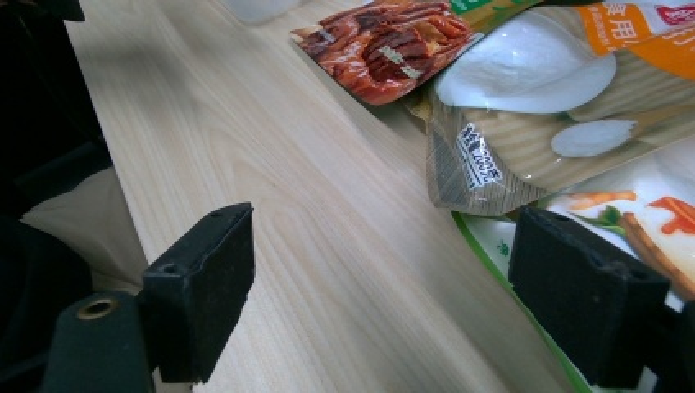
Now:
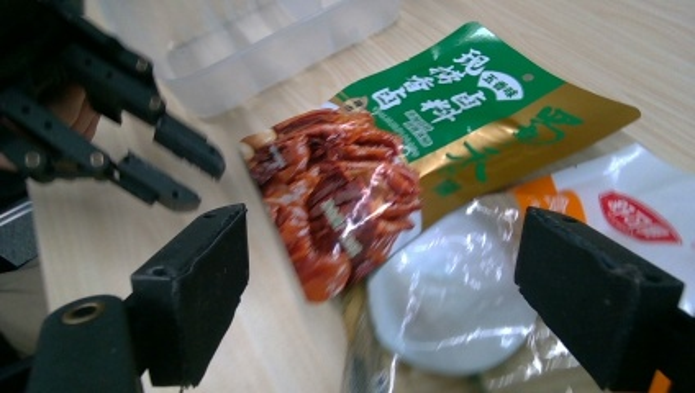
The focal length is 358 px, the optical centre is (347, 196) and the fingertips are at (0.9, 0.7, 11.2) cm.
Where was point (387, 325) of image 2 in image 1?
[465, 95]
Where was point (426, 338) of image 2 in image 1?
[508, 93]
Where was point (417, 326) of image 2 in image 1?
[495, 90]
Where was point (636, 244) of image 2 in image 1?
out of view
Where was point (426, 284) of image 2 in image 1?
[498, 67]
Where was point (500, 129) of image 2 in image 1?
out of view
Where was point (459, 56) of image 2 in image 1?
out of view
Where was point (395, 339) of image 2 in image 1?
[476, 100]
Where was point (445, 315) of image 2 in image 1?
[520, 83]
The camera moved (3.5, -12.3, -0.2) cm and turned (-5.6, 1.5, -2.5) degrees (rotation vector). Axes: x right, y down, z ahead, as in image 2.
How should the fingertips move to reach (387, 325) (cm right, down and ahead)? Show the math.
In image 1: (465, 95)
Lens distortion: small
Without the rotation = (465, 95) rotated by (5.6, -1.5, 2.5) degrees = (463, 62)
Parallax in y = 62 − 325 = -263 px
Pixels from centre = 62 − 196 = -134 px
Depth = (focal length × move down − pixels from centre × move ahead) ÷ parallax = (358 × (-12.3) − (-134) × (-0.2)) ÷ (-263) = (-4403.4 − 26.8) ÷ (-263) = -4430.2 ÷ (-263) = 16.8 cm
Right of the camera = (x − centre x) × depth ÷ focal length = (387 − 347) × 16.8 ÷ 358 = 1.9 cm
Down from the camera = (y − centre y) × depth ÷ focal length = (325 − 196) × 16.8 ÷ 358 = 6.1 cm
Offset = (right, down, depth) − fingertips = (1.9, 6.1, 16.8) − (0.9, 0.7, 11.2) = (1.0, 5.4, 5.6) cm
Is that point where the fingertips would close? no
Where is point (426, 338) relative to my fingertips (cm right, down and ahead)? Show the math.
In image 1: (508, 93)
Lens distortion: small
Without the rotation = (508, 93) rotated by (5.6, -1.5, 2.5) degrees = (507, 63)
Parallax in y = 63 − 338 = -275 px
Pixels from centre = 63 − 196 = -133 px
Depth = (focal length × move down − pixels from centre × move ahead) ÷ parallax = (358 × (-12.3) − (-133) × (-0.2)) ÷ (-275) = (-4403.4 − 26.6) ÷ (-275) = -4430 ÷ (-275) = 16.1 cm
Right of the camera = (x − centre x) × depth ÷ focal length = (426 − 347) × 16.1 ÷ 358 = 3.6 cm
Down from the camera = (y − centre y) × depth ÷ focal length = (338 − 196) × 16.1 ÷ 358 = 6.4 cm
Offset = (right, down, depth) − fingertips = (3.6, 6.4, 16.1) − (0.9, 0.7, 11.2) = (2.7, 5.7, 4.9) cm
Is that point where the fingertips would close? no
